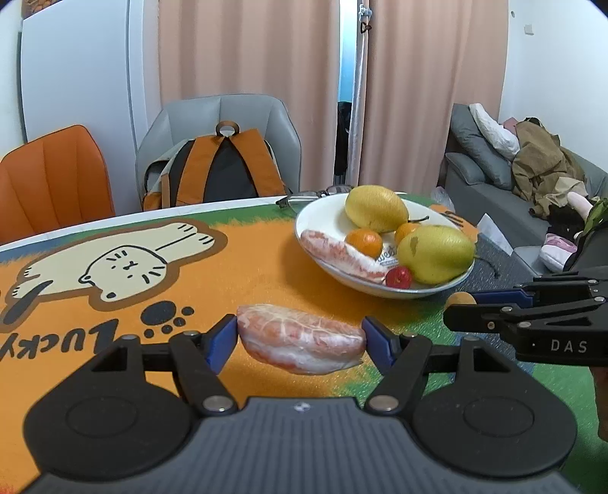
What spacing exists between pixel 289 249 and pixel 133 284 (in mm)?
187

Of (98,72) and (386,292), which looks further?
(98,72)

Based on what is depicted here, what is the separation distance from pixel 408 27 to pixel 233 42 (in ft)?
3.323

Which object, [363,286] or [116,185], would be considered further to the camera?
[116,185]

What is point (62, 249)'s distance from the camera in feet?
1.047

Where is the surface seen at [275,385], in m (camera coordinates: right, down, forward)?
(-0.019, 0.097, 0.190)

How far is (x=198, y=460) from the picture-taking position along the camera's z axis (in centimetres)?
4.1

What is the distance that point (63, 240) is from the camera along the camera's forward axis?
1.113 ft

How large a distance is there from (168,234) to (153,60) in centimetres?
104.4

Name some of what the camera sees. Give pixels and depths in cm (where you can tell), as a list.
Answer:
- cartoon cat (114, 262): 30.0 cm
- peeled pomelo wedge (300, 342): 12.8 cm
- grey chair (253, 113): 72.9 cm
- orange-and-black backpack (224, 171): 64.6 cm
- worktop (247, 274): 29.7 cm
- orange chair (53, 182)

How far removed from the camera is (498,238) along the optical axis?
1.328 m

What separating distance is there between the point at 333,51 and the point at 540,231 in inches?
59.14

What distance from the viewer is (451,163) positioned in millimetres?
1749

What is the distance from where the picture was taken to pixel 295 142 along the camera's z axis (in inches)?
28.27

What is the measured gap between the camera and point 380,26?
1.142 metres

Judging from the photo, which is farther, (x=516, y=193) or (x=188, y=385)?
(x=516, y=193)

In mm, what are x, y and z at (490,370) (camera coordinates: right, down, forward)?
(62, 38, 71)

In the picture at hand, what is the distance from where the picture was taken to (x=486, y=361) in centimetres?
7.5
